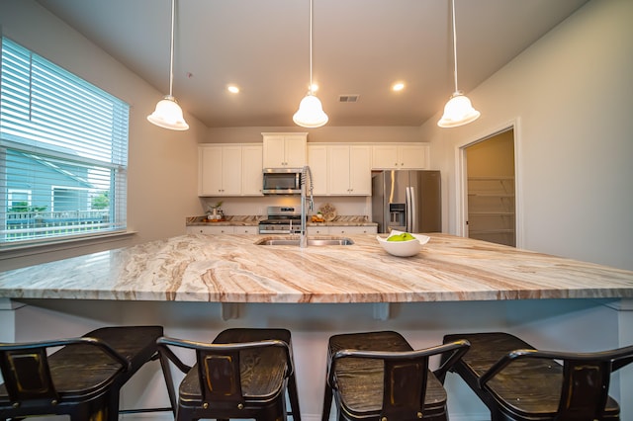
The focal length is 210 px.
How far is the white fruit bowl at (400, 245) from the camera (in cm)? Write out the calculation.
Endpoints: (376, 237), (425, 245)
Actual size ≈ 26.0 cm
Size in the image = √((425 - 376)² + (245 - 237)²) = 50 px
Depth = focal length × actual size / size in the image = 210 × 26.0 / 50 = 109.2 cm
